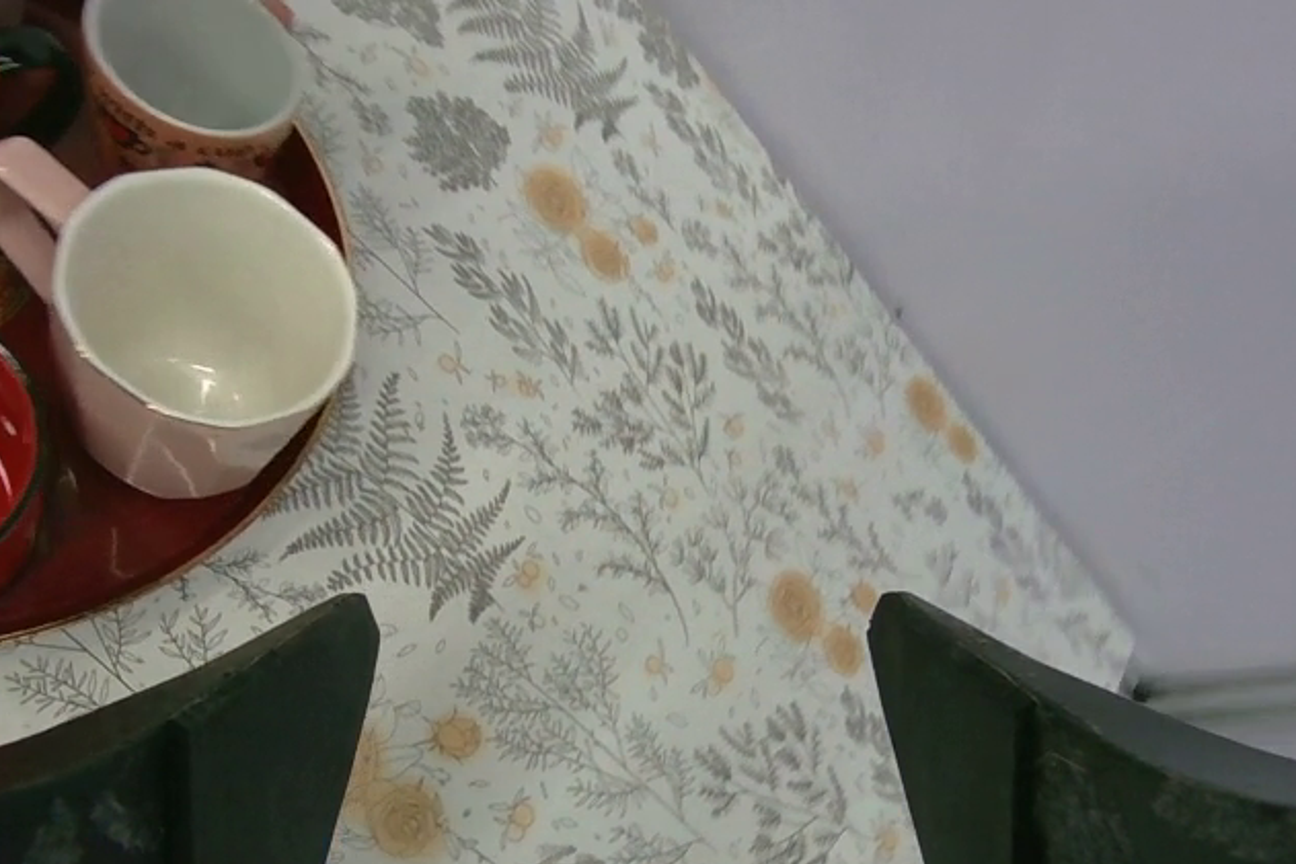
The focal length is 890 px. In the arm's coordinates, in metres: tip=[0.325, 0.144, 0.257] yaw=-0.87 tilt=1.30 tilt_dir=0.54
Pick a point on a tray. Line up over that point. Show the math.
Tray: at (183, 538)
Spot straight below the gripper: (312, 753)
Error right in the picture ≈ -0.060 m
Error up in the picture ≈ 0.076 m
Picture right, in the arm's axes = (cos(yaw), sin(yaw)) = (cos(-0.87), sin(-0.87)) = (0.645, -0.764)
Picture up, in the arm's axes = (-sin(yaw), cos(yaw)) = (0.764, 0.645)
Move = error right × picture right + error up × picture up = -0.060 × (0.645, -0.764) + 0.076 × (0.764, 0.645) = (0.019, 0.095) m
Goal = tip + move = (0.325, 0.144) + (0.019, 0.095) = (0.344, 0.239) m
Distance to move = √(0.019² + 0.095²) = 0.097 m
Lined up before moving (within 0.02 m)? 0.097 ≥ 0.02, so no
